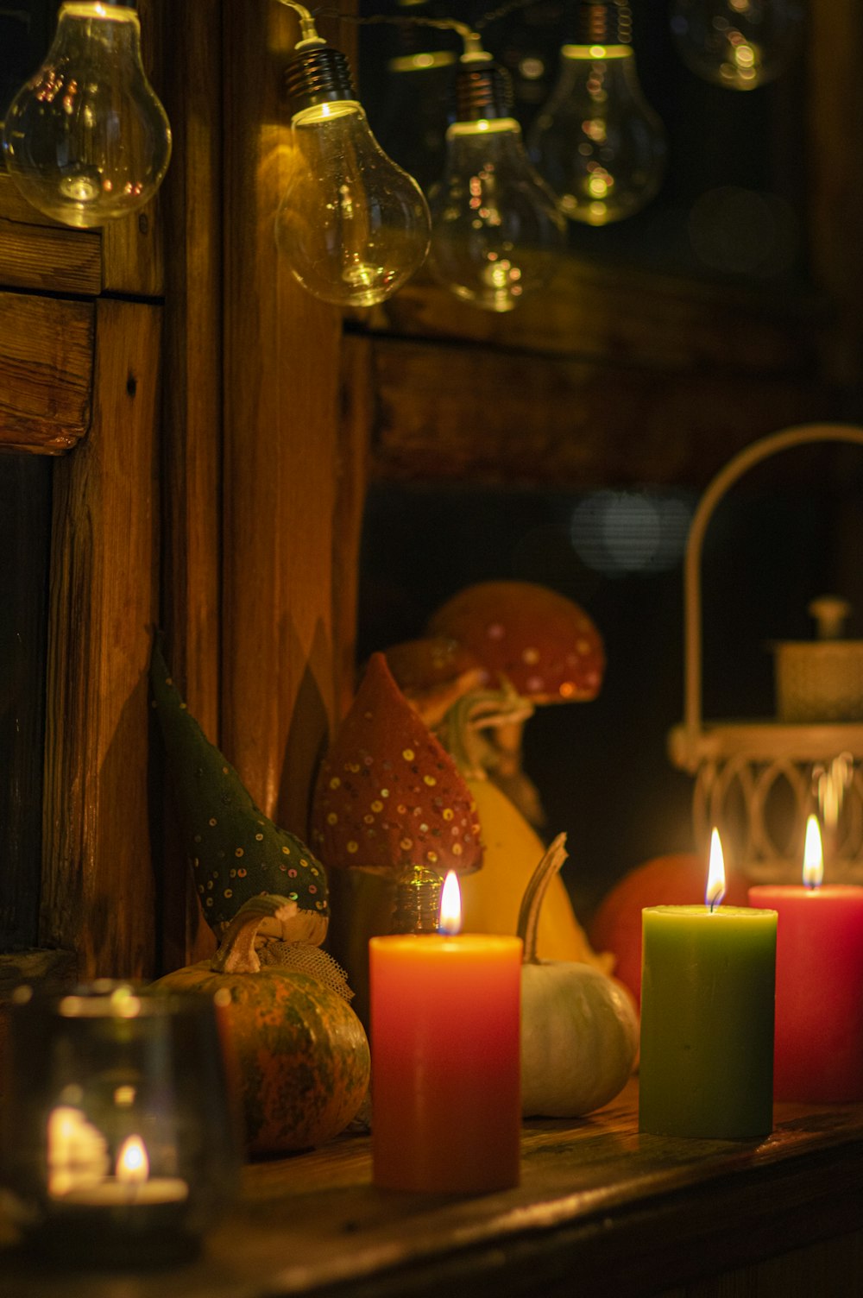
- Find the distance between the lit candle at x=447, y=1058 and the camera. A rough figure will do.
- 100 centimeters.
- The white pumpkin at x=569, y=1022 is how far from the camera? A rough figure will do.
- I'd say 116 centimeters.
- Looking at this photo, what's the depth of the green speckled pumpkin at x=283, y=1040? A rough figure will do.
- About 106 centimeters from the camera.
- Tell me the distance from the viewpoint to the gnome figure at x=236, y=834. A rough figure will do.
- 114 centimeters or so.
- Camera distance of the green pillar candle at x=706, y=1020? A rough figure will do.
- 109 centimeters from the camera.
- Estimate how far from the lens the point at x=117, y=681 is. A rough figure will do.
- That's 118 centimeters.
